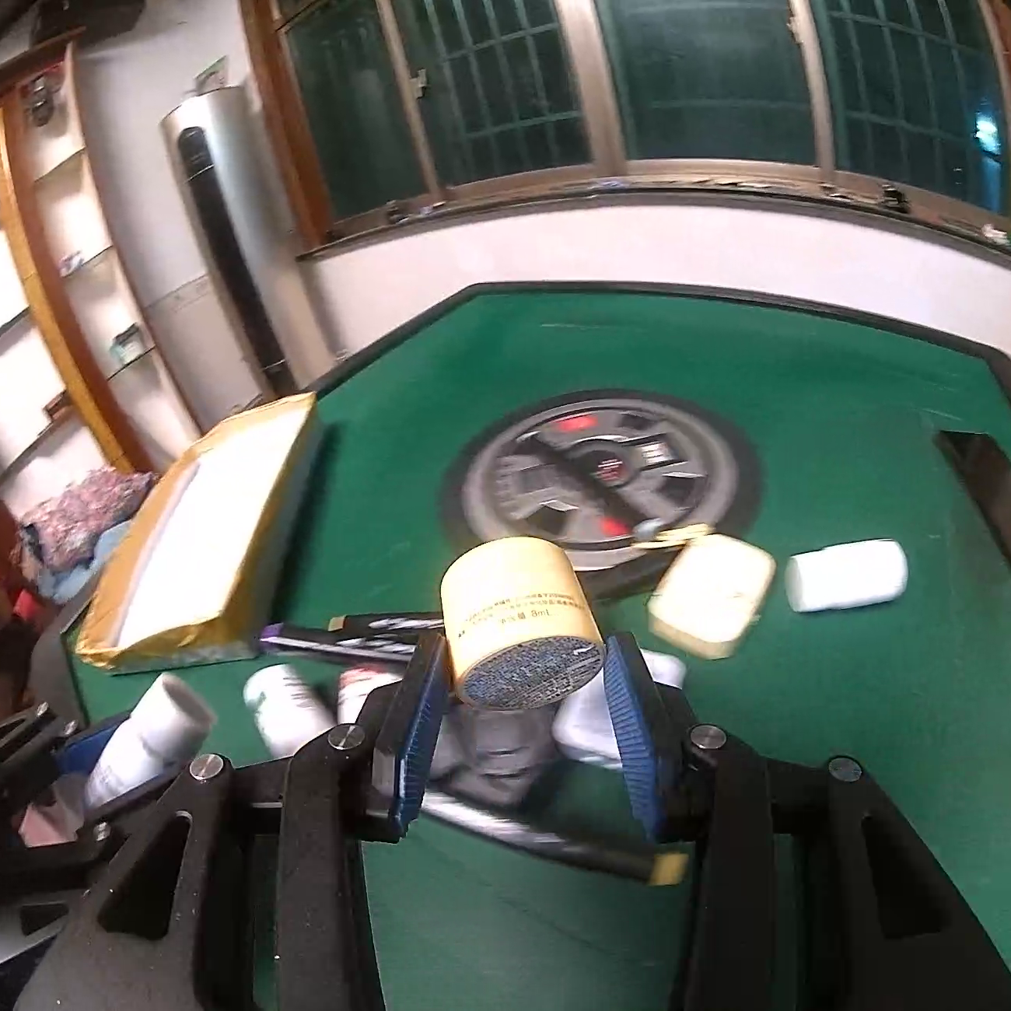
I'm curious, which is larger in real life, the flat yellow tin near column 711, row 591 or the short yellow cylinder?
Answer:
the flat yellow tin
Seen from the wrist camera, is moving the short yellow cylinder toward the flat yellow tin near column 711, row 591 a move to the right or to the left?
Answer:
right
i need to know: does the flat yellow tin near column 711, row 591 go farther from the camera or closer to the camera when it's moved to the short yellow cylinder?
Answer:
closer
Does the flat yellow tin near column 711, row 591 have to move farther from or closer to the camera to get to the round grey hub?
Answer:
farther
